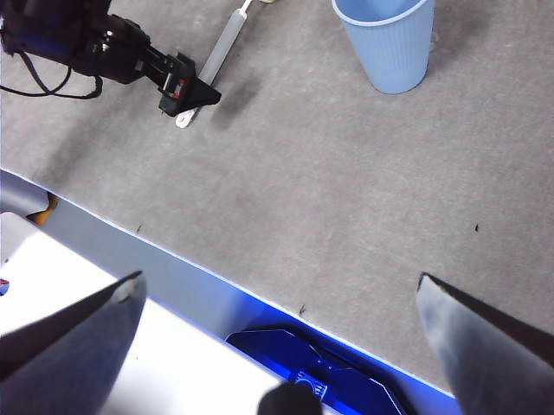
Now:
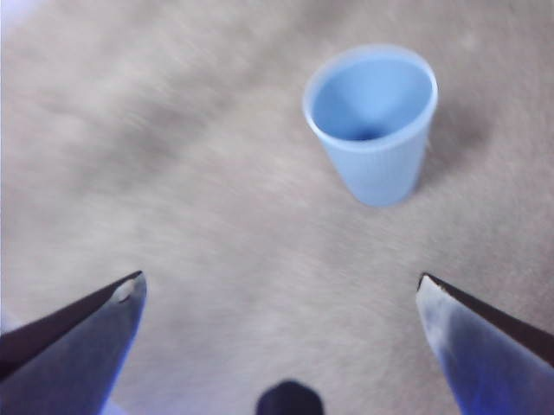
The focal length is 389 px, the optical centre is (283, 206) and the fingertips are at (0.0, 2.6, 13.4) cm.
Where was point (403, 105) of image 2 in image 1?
out of view
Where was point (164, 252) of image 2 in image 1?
[223, 153]
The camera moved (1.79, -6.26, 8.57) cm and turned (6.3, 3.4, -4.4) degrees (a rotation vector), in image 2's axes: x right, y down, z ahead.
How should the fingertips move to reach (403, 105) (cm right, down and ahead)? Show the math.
Match in image 1: out of view, so can't triangulate
Depth ≈ 28.7 cm
Right of the camera = (x − centre x) × depth / focal length = (403 − 283) × 28.7 / 389 = 8.9 cm
Down from the camera = (y − centre y) × depth / focal length = (105 − 206) × 28.7 / 389 = -7.5 cm
From the fingertips = (right, down, depth) − fingertips = (8.9, -7.5, 28.7) − (0.0, 2.6, 13.4) = (8.9, -10.1, 15.3) cm
Between the fingers? no
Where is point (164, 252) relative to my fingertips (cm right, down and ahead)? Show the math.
Match in image 1: (223, 153)
Lens distortion: small
Corrected for the turn = (223, 153) rotated by (-6.3, -3.4, 4.4) degrees = (202, 190)
Disparity in y = 190 − 252 = -62 px
Pixels from centre = 190 − 206 = -16 px
Depth = (focal length × move down − pixels from centre × move ahead) / disparity = (389 × (-6.26) − (-16) × 8.57) / (-62) = (-2435.14 − (-137.12)) / (-62) = -2298.02 / (-62) = 37.1 cm
Right of the camera = (x − centre x) × depth / focal length = (164 − 283) × 37.1 / 389 = -11.3 cm
Down from the camera = (y − centre y) × depth / focal length = (252 − 206) × 37.1 / 389 = 4.4 cm
From the fingertips = (right, down, depth) − fingertips = (-11.3, 4.4, 37.1) − (0.0, 2.6, 13.4) = (-11.3, 1.8, 23.7) cm
Between the fingers? no
